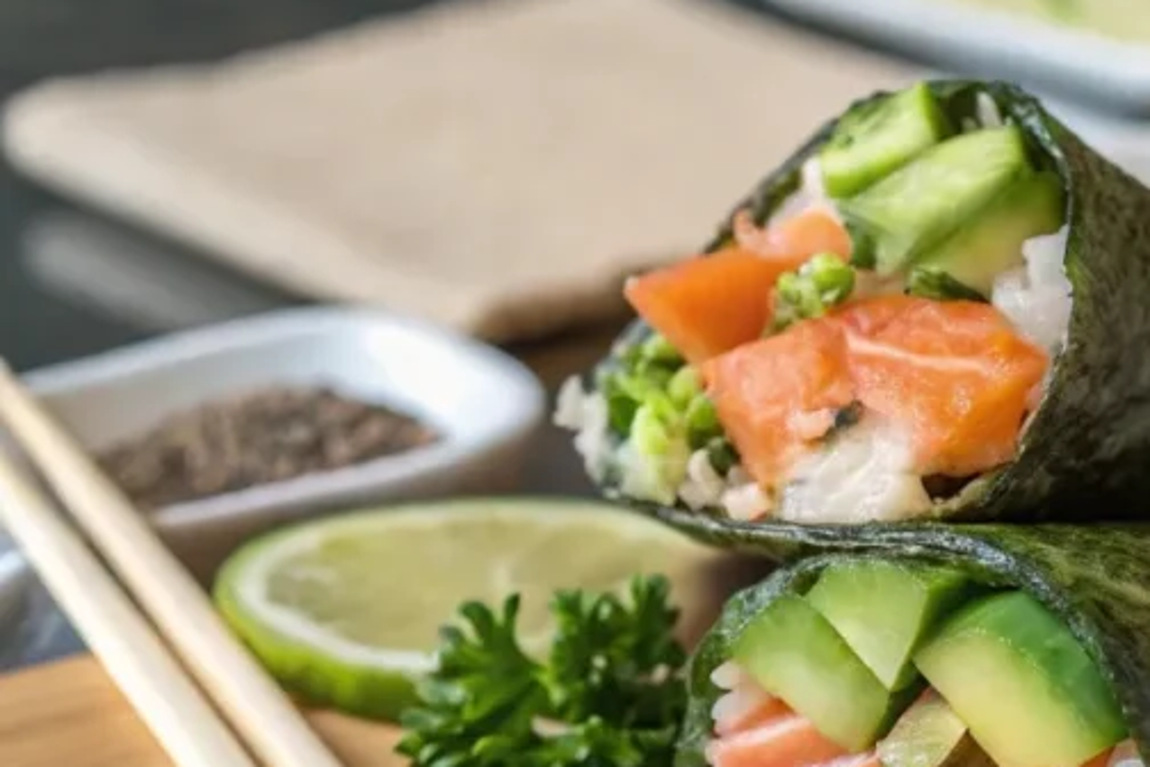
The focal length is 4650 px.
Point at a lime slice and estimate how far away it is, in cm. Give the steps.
Location: (423, 574)
Endpoints: (227, 619), (717, 555)
Span in the image = √((717 − 227)² + (619 − 555)²) = 494 px
True span ≈ 5.8 cm
Distance from the camera = focal length × true span / span in the image = 4650 × 5.8 / 494 = 54.6 cm
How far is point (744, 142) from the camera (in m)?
0.729
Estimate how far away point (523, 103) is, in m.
0.746
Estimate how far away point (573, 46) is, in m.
0.777
